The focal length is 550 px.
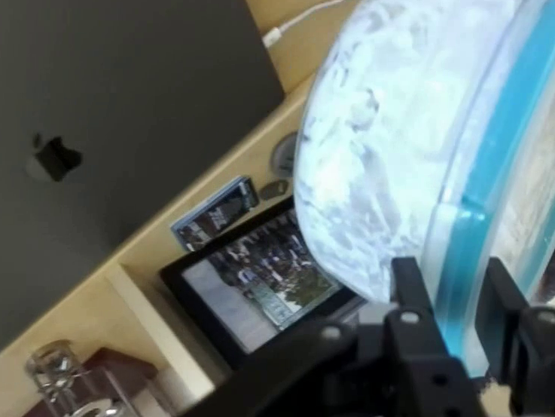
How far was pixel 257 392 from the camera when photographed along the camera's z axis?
10.0cm

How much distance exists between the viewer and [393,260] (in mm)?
159

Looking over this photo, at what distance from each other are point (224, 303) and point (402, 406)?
0.472m

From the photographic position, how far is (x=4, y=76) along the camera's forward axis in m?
0.348

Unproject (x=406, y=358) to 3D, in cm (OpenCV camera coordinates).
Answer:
(2.4, 2.9, 10.2)

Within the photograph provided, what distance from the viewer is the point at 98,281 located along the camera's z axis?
52.6 cm

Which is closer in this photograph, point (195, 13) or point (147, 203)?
point (195, 13)

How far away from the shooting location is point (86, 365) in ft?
1.959

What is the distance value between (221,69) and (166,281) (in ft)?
0.726

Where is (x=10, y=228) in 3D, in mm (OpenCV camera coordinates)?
(-190, 15, 424)

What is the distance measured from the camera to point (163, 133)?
456mm

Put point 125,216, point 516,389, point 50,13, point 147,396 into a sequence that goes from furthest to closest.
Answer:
point 147,396
point 125,216
point 50,13
point 516,389

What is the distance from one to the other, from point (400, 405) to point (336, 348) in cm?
2.0

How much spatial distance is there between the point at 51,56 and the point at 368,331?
0.992 feet

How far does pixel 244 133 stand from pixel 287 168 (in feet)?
0.308

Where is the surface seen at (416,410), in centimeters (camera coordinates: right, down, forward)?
(2.3, 3.3, 8.6)

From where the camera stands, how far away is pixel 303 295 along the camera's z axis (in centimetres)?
56.9

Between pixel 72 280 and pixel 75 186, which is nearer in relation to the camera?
pixel 75 186

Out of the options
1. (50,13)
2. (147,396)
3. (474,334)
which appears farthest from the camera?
(147,396)

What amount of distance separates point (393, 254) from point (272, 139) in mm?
389

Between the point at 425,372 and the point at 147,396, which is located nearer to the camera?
the point at 425,372

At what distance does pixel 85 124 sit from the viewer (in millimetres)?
404

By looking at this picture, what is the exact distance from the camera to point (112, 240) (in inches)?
19.74
